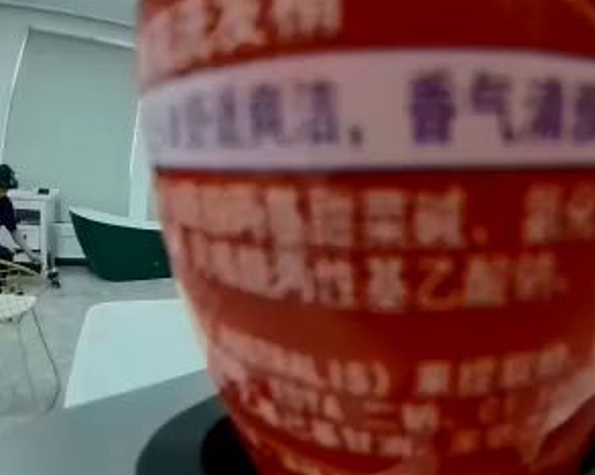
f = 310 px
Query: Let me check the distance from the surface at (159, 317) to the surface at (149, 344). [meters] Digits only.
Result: 0.2
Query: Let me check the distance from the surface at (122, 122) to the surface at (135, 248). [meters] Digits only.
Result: 1.5
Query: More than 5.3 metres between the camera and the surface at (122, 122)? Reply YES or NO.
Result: NO.
